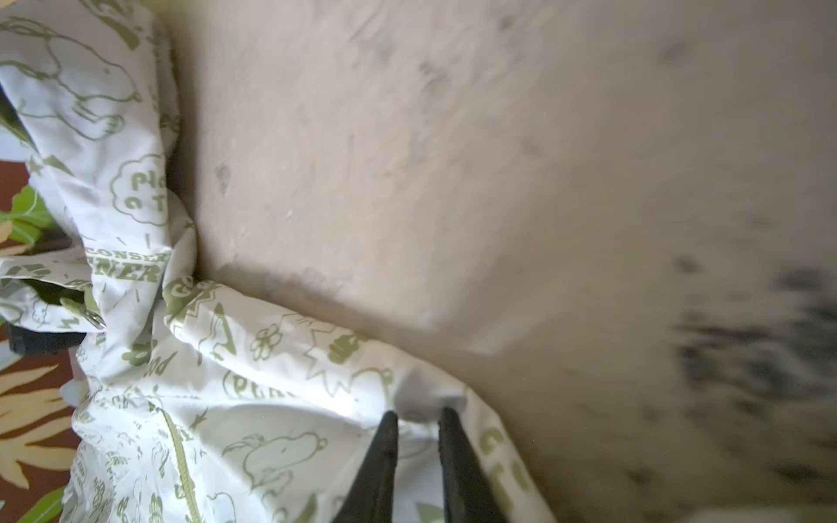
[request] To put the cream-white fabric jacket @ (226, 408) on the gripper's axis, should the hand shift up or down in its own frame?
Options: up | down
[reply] down
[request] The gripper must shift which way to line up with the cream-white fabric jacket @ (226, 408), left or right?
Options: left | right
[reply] left
